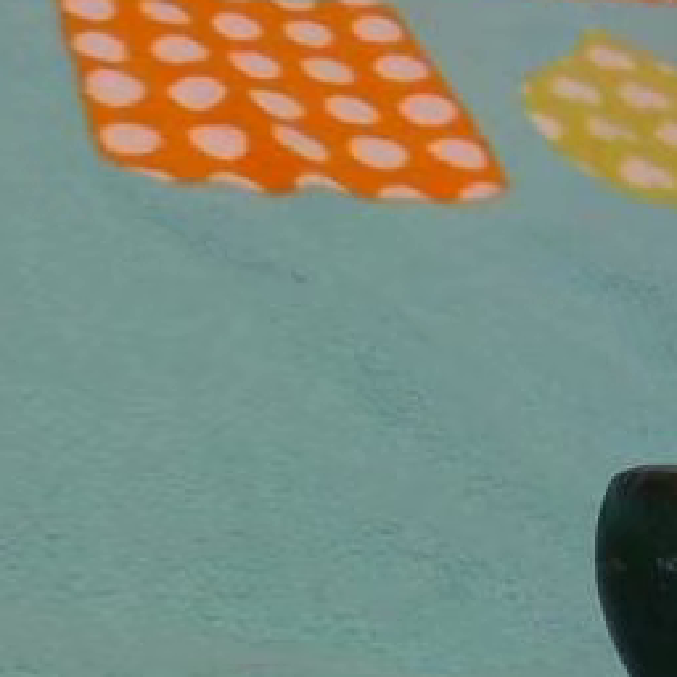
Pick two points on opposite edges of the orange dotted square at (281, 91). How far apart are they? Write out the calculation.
True size ≈ 13.5 cm
Edge pixels: (78, 74), (460, 107)
Size in pixels = √((460 - 78)² + (107 - 74)²) = 383 px
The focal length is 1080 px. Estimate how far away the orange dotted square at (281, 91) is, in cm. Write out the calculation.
Depth = focal length · true size / size in pixels = 1080 · 13.5 / 383 = 38.1 cm
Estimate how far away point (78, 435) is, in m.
0.243
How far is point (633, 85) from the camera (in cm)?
42.3
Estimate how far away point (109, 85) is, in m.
0.350
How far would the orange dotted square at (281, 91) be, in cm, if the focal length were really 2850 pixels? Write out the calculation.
Depth = focal length · true size / size in pixels = 2850 · 13.5 / 383 = 100.5 cm
